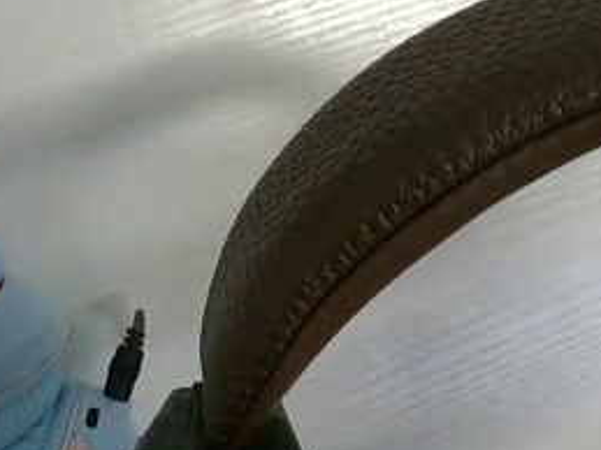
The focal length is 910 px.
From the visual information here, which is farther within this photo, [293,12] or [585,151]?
[293,12]

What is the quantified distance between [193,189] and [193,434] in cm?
17.3

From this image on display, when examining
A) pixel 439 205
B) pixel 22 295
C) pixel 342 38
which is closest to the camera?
pixel 439 205

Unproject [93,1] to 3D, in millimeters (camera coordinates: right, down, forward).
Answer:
(-61, -65, 270)

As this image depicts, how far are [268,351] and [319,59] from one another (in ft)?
0.632

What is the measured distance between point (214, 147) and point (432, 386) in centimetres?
11.3

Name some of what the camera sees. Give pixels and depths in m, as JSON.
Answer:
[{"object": "headband", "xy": [520, 80], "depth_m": 0.103}]

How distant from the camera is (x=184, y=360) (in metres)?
0.294

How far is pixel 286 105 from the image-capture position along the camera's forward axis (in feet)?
0.945

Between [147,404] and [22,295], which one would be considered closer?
[22,295]

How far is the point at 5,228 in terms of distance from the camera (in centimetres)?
27.4

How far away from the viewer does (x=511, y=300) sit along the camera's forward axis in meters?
0.317

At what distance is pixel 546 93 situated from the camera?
0.333 feet

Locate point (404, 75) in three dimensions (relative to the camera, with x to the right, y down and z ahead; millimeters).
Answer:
(13, -18, 115)

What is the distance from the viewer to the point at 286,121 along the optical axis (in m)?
0.289

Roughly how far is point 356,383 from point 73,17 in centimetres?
14.9

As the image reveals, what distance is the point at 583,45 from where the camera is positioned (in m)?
0.103

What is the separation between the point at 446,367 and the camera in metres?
0.316
